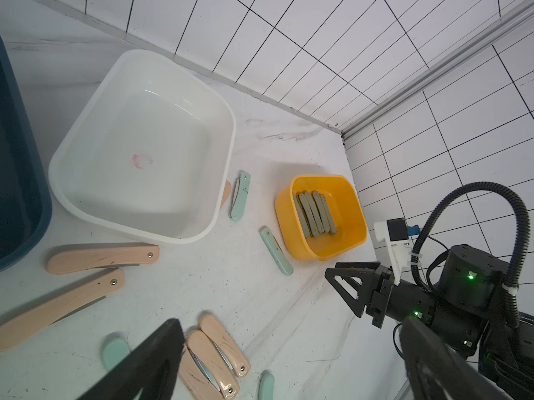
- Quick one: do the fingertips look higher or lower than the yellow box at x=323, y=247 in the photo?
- lower
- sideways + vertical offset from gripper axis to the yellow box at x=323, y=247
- 8.5 cm right, then 23.7 cm down
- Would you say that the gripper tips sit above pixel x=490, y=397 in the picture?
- yes
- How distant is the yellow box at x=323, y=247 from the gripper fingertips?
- 43.5 cm
